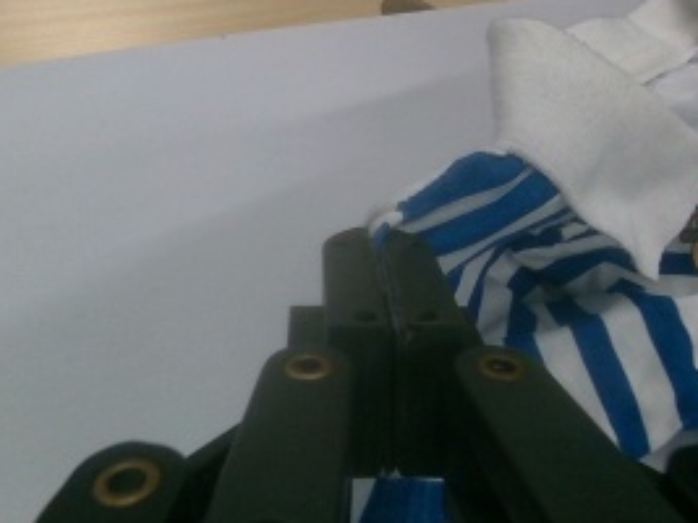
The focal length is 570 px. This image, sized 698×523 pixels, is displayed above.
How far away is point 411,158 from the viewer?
231 millimetres

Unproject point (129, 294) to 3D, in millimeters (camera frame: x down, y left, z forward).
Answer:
(9, 64, 160)

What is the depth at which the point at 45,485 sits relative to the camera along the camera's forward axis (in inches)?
5.03

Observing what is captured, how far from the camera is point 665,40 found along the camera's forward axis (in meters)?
0.173

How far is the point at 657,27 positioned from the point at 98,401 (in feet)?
0.637

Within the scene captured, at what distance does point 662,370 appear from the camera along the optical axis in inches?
5.94

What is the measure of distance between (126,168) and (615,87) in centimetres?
14.6

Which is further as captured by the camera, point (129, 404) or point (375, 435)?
point (129, 404)

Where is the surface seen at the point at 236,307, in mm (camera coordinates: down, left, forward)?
(14, 34, 168)

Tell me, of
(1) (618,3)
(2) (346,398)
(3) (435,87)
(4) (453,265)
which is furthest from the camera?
(1) (618,3)

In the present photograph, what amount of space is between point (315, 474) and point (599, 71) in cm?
10.8

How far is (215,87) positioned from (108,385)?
12.8 centimetres

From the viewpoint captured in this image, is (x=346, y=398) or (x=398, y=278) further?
(x=398, y=278)

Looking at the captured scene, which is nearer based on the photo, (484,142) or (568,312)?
(568,312)

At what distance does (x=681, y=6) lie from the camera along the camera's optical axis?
0.175 m

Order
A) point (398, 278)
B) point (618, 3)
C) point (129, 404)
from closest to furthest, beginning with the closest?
1. point (398, 278)
2. point (129, 404)
3. point (618, 3)

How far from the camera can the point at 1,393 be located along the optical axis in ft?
0.444

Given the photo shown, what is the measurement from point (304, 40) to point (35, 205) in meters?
0.146

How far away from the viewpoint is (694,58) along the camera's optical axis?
17.3cm

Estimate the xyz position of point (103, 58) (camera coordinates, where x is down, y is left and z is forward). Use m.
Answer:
(-0.079, 0.096, 0.213)

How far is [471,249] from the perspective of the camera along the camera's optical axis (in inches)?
4.58

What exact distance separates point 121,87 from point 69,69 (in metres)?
0.020

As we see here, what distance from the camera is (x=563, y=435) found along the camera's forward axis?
0.198 feet
